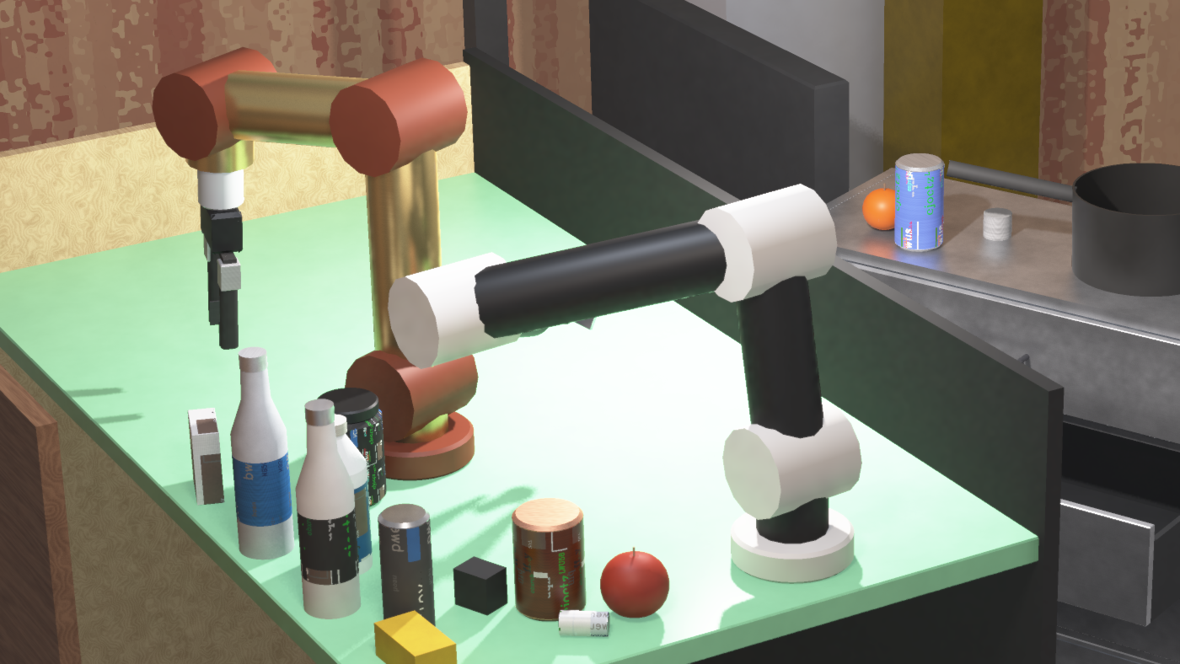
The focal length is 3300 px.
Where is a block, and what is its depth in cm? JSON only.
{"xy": [480, 586], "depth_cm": 341.4}
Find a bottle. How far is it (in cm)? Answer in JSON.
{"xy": [326, 521], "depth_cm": 338.1}
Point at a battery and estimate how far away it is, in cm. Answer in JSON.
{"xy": [583, 623], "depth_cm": 336.1}
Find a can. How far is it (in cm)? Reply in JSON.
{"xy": [406, 561], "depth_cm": 333.8}
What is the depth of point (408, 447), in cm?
372.6
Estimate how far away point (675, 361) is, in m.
4.015
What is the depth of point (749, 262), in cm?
335.9
